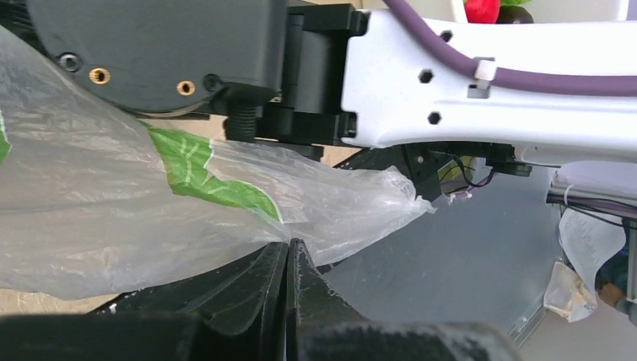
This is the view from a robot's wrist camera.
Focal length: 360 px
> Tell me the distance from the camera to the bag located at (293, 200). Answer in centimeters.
15.8 cm
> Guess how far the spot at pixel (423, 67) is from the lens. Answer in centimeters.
15.3 cm
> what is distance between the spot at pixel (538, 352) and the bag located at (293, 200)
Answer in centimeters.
96.9 cm
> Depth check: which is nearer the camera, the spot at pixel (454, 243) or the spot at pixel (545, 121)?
the spot at pixel (545, 121)
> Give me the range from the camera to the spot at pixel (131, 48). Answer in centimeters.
9.6 cm
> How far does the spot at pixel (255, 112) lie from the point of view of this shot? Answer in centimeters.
15.4 cm
